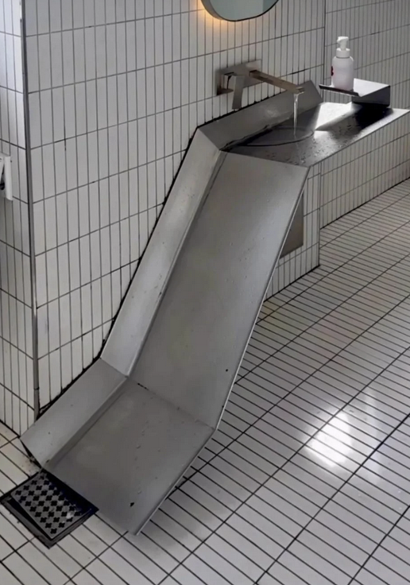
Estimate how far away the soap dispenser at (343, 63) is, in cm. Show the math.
Opposite edges: (342, 36), (342, 90)
True span ≈ 16.8 cm
Span in the image = 90 - 36 = 54 px
Focal length ≈ 720 px
Distance from the camera = focal length × true span / span in the image = 720 × 16.8 / 54 = 224.0 cm
